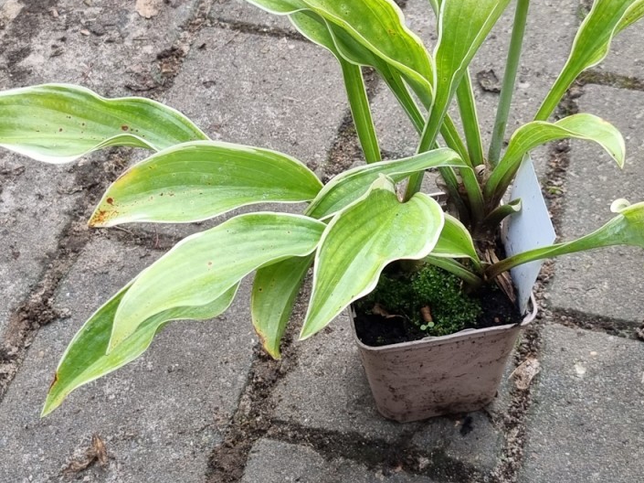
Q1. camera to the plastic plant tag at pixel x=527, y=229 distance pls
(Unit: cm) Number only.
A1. 70.0

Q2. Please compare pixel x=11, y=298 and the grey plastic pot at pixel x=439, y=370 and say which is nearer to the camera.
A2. grey plastic pot at pixel x=439, y=370

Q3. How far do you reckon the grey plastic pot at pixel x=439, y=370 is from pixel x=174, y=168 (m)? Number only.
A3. 0.193

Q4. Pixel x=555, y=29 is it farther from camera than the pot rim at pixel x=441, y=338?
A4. yes

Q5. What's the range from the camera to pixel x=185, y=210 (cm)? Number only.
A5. 62.3

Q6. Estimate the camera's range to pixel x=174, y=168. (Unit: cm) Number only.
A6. 62.8

